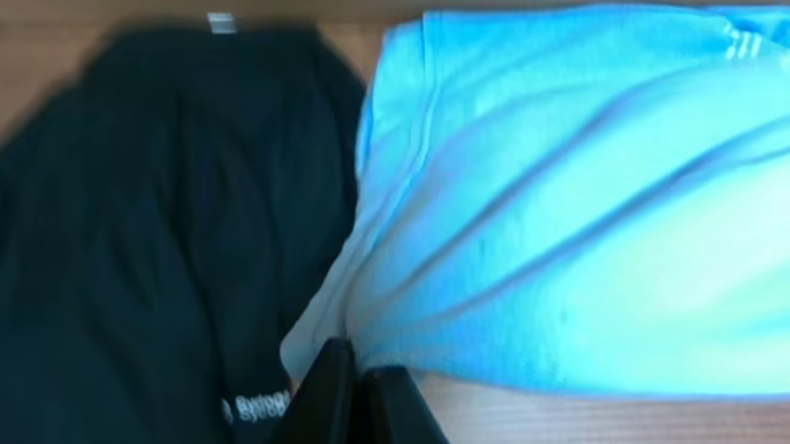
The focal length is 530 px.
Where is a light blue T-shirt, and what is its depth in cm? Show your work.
Location: (613, 241)
Opposite edges: (579, 8), (579, 391)
Size in the image = 391 - 8 = 383 px
Real size ≈ 30.9 cm
Distance = focal length × real size / size in the image = 530 × 30.9 / 383 = 42.8 cm
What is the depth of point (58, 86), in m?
0.509
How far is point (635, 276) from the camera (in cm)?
38.6
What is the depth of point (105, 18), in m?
0.522
